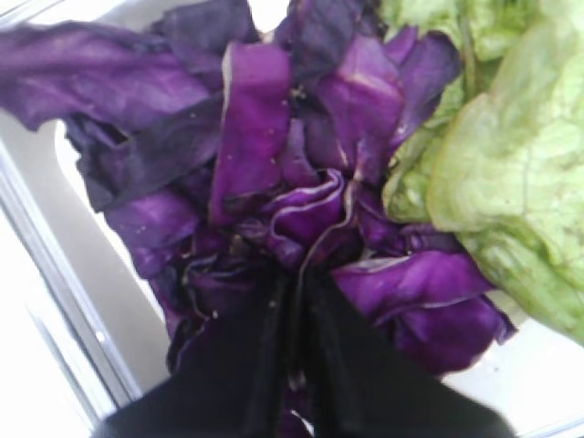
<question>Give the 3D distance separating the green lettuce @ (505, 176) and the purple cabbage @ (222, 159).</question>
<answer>distance from the green lettuce @ (505, 176) to the purple cabbage @ (222, 159) is roughly 7 centimeters</answer>
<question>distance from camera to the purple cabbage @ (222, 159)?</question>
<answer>The depth of the purple cabbage @ (222, 159) is 11 centimeters.</answer>
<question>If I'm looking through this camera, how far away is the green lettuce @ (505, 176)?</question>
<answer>The photo places the green lettuce @ (505, 176) at a depth of 10 centimeters.</answer>
